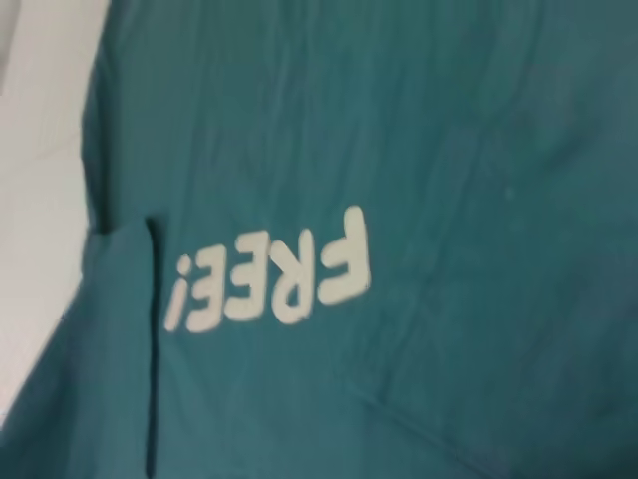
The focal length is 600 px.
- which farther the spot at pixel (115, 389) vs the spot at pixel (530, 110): the spot at pixel (115, 389)
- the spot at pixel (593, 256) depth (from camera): 22.5 cm
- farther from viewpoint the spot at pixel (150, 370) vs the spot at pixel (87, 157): the spot at pixel (87, 157)
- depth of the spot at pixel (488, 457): 23.2 cm
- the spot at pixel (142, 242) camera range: 46.1 cm
